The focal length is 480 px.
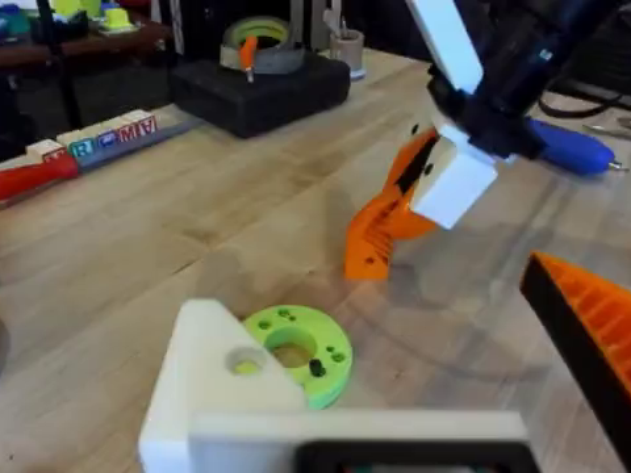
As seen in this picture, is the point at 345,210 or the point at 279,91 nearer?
the point at 345,210

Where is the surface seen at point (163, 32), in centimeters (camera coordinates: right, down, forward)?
(-47.4, -63.8, 149.1)

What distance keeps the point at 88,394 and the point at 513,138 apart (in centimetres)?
33.0

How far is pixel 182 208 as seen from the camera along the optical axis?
0.513 m

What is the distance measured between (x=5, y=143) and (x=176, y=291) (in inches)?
48.99

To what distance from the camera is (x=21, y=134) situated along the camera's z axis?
54.93 inches

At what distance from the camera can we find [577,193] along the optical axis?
0.580 metres

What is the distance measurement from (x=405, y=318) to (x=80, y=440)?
0.252 meters

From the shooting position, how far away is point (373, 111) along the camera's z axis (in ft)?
2.497

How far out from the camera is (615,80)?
1531 millimetres

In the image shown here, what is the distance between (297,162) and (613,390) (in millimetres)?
520

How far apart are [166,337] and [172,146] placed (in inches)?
13.15

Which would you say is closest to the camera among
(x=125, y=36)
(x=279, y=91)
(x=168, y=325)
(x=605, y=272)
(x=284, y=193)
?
(x=168, y=325)

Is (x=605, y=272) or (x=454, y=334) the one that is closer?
(x=454, y=334)

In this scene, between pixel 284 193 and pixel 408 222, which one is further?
pixel 284 193

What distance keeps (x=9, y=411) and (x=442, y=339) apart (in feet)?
1.027

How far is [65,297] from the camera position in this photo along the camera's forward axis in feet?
1.301

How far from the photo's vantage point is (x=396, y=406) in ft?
1.080

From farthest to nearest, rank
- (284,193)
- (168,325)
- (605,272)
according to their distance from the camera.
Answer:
1. (284,193)
2. (605,272)
3. (168,325)

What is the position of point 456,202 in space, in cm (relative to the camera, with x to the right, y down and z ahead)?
(9.8, -2.3, 33.4)

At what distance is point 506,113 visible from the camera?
315 mm

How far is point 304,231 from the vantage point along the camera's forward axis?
490 millimetres

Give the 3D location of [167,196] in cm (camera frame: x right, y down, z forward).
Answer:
(-16.5, -4.5, 53.1)
